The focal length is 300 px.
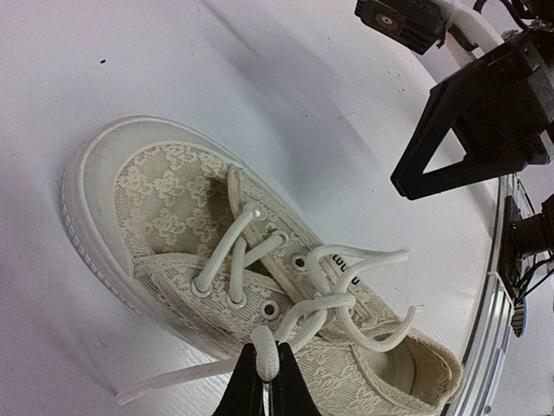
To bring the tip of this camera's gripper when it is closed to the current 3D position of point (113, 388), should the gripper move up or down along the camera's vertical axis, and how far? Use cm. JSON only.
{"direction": "down", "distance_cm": 4.8}

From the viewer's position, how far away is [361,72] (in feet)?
1.080

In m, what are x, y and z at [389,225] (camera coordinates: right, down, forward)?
(0.110, 0.021, 0.255)

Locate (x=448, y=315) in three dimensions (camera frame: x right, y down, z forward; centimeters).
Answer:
(19.1, 12.1, 25.9)

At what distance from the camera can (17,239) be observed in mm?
122

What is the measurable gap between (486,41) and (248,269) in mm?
189

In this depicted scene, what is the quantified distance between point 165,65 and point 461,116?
0.690ft

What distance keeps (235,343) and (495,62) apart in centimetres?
19.2

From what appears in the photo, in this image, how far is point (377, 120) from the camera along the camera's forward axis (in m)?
0.305

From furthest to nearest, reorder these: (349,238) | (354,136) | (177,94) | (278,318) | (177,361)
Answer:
(354,136)
(349,238)
(177,94)
(177,361)
(278,318)

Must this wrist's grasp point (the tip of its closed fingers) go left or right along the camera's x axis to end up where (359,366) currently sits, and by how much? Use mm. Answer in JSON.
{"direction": "right", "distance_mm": 42}

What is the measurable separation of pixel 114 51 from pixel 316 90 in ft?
0.615

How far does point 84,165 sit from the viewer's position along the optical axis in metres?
0.109

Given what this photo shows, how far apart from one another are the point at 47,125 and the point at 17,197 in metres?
0.051

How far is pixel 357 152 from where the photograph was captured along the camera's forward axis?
0.268 metres

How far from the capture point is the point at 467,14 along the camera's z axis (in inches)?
4.81

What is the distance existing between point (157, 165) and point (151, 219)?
25 mm

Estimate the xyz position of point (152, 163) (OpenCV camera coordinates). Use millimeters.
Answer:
(-53, -18, 126)

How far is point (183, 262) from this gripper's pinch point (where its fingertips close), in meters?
0.050

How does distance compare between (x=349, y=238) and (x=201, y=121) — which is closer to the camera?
(x=201, y=121)

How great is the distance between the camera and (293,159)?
22.8 cm

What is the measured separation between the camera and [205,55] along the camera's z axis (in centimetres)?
22.6

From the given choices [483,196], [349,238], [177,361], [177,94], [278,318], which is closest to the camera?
[278,318]

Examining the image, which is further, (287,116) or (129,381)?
(287,116)

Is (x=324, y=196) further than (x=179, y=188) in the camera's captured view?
Yes

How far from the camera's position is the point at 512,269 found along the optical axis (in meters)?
0.332

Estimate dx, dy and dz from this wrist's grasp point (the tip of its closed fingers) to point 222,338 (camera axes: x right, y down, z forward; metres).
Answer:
(-0.020, 0.004, 0.018)
